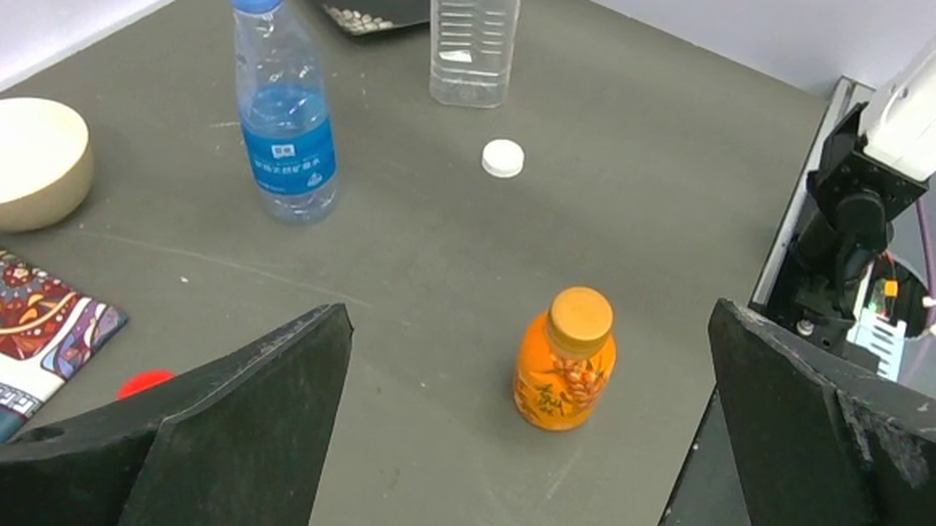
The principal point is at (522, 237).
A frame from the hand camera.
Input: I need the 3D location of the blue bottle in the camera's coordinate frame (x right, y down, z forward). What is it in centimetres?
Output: [-16.6, -10.5, 42.9]
